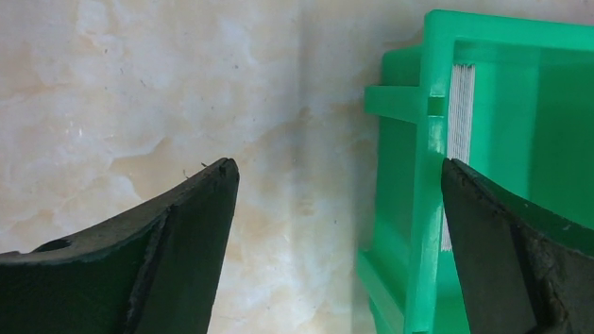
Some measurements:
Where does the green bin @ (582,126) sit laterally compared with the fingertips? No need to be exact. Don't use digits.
Thirteen centimetres right
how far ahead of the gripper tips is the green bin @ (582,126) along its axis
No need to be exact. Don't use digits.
Five centimetres
